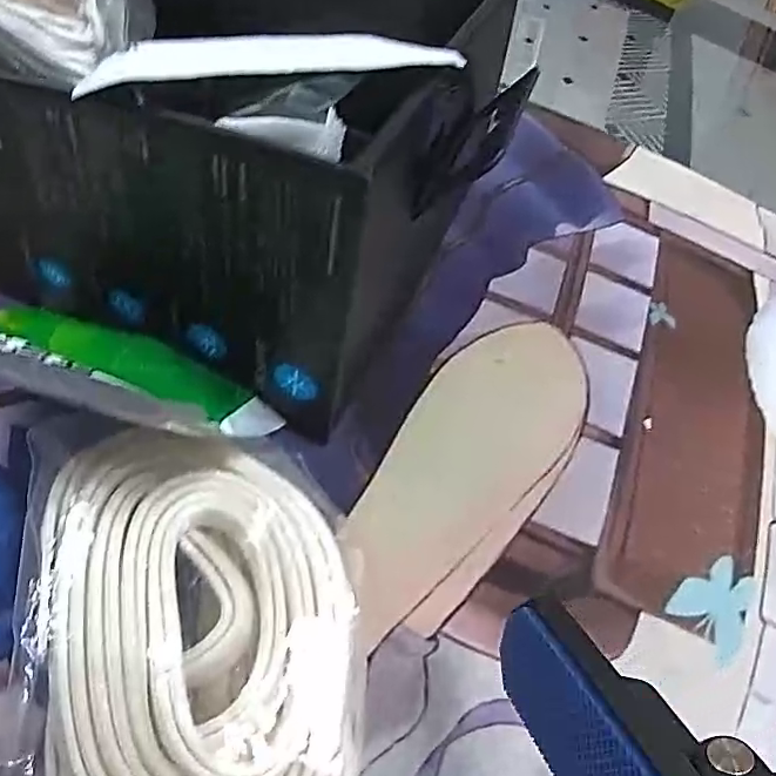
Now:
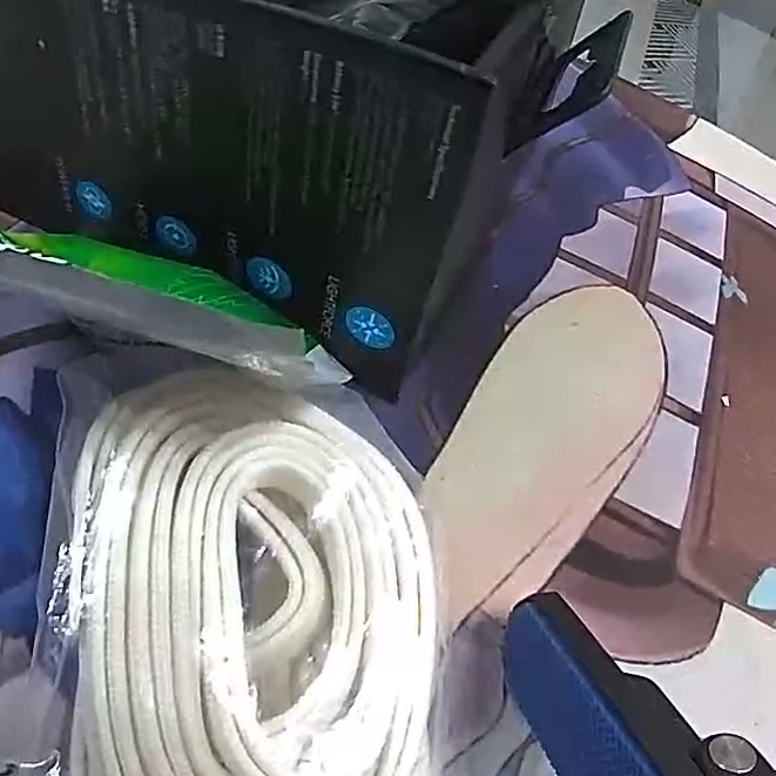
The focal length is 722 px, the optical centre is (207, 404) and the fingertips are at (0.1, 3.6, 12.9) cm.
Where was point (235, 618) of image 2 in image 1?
[175, 637]
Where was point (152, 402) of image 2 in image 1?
[103, 457]
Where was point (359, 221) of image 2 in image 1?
[275, 295]
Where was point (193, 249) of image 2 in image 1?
[141, 317]
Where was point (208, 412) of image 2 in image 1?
[150, 464]
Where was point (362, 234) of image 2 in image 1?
[278, 306]
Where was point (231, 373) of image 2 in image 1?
[166, 434]
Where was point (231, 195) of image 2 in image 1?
[170, 269]
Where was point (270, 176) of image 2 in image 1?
[199, 254]
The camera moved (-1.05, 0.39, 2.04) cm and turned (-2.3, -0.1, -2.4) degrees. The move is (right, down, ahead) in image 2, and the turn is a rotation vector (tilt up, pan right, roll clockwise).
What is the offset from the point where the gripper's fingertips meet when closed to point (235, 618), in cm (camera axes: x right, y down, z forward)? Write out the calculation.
Same point in image 1: (175, 637)
Lens distortion: small
Corrected for the turn = (175, 637) rotated by (2.3, 0.1, 2.4) degrees = (168, 604)
Parallax in x = 168 - 235 = -67 px
Pixels from centre = 168 - 207 = -39 px
Depth = (focal length * move right - pixels from centre * move ahead) / parallax = (722 * (-1.05) - (-39) * 2.04) / (-67) = (-758.1 - (-79.56)) / (-67) = -678.54 / (-67) = 10.1 cm
Right of the camera = (x - centre x) * depth / focal length = (235 - 207) * 10.1 / 722 = 0.4 cm
Down from the camera = (y - centre y) * depth / focal length = (618 - 404) * 10.1 / 722 = 3.0 cm
From the fingertips = (right, down, depth) - fingertips = (0.4, 3.0, 10.1) - (0.1, 3.6, 12.9) = (0.3, -0.6, -2.8) cm
Between the fingers? maybe
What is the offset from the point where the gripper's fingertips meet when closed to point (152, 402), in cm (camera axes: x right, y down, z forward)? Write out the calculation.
Same point in image 1: (103, 457)
Lens distortion: small
Corrected for the turn = (103, 457) rotated by (2.3, 0.1, 2.4) degrees = (103, 424)
Parallax in x = 103 - 152 = -49 px
Pixels from centre = 103 - 207 = -104 px
Depth = (focal length * move right - pixels from centre * move ahead) / parallax = (722 * (-1.05) - (-104) * 2.04) / (-49) = (-758.1 - (-212.16)) / (-49) = -545.94 / (-49) = 11.1 cm
Right of the camera = (x - centre x) * depth / focal length = (152 - 207) * 11.1 / 722 = -0.8 cm
Down from the camera = (y - centre y) * depth / focal length = (402 - 404) * 11.1 / 722 = 0.0 cm
From the fingertips = (right, down, depth) - fingertips = (-0.8, 0.0, 11.1) - (0.1, 3.6, 12.9) = (-0.9, -3.6, -1.8) cm
Between the fingers? no
